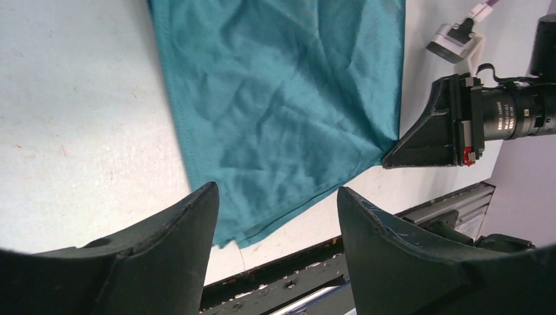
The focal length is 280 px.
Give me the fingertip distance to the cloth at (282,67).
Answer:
about 12.6 centimetres
